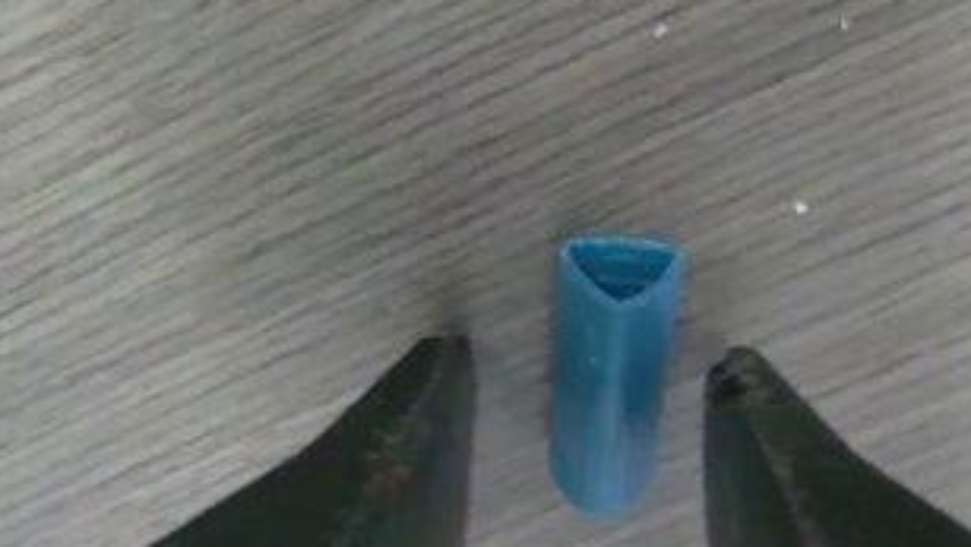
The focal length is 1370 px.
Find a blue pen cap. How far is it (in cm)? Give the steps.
Pixel: (615, 273)
Opposite edges: (551, 370), (665, 377)
Span in pixels = √((665 - 551)² + (377 - 370)²) = 114 px
Physical span ≈ 1.2 cm
Depth = focal length · physical span / span in pixels = 1370 · 1.2 / 114 = 14.4 cm
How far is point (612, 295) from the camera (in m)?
0.139
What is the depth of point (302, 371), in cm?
15.0
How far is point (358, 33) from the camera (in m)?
0.129
